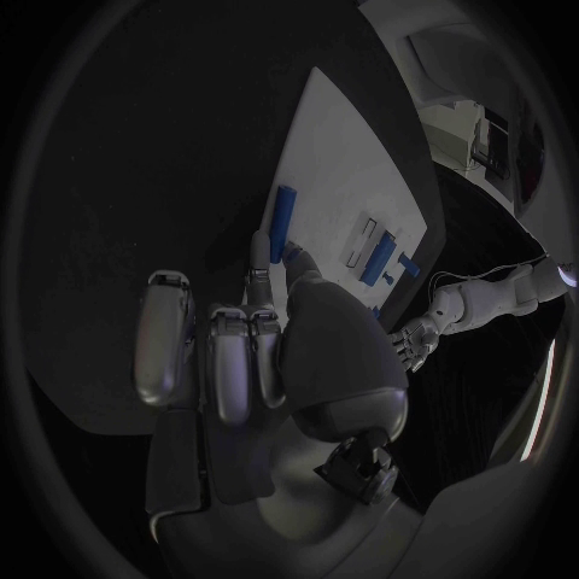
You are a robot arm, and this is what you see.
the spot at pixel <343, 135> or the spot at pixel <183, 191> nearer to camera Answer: The spot at pixel <183, 191>
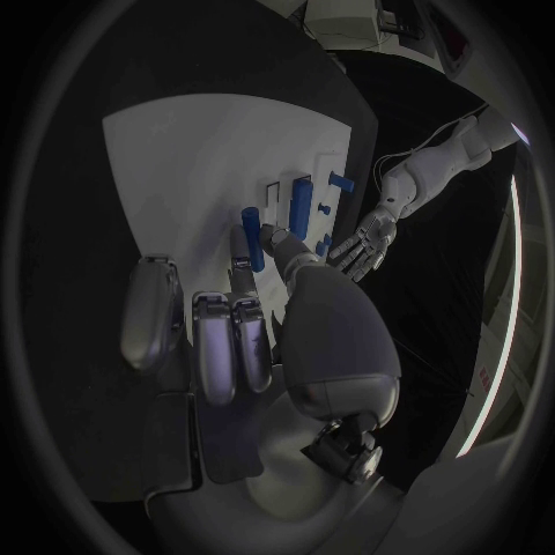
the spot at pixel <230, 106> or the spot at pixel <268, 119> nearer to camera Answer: The spot at pixel <230, 106>
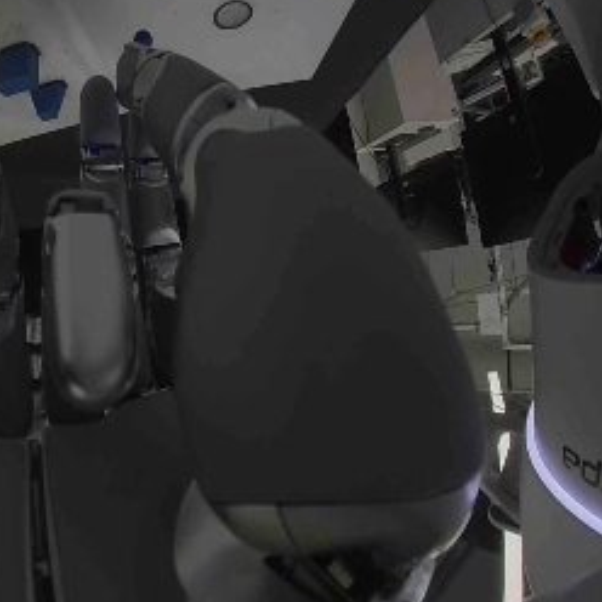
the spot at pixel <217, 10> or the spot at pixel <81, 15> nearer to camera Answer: The spot at pixel <81, 15>
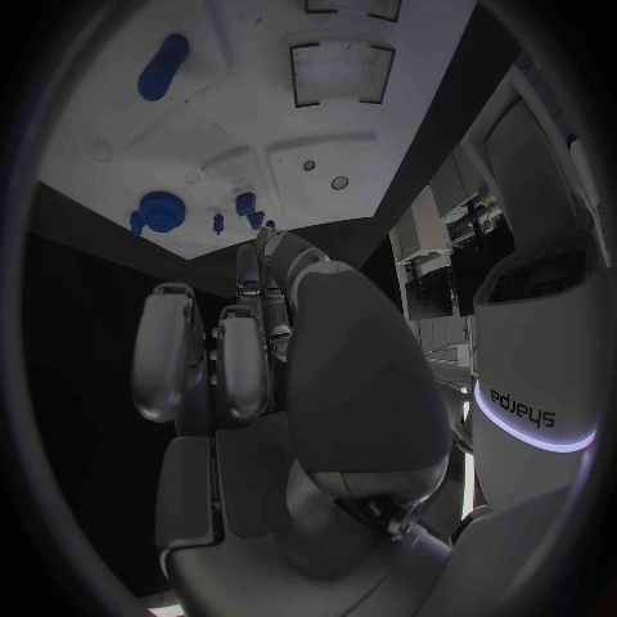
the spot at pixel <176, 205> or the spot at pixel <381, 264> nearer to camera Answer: The spot at pixel <176, 205>
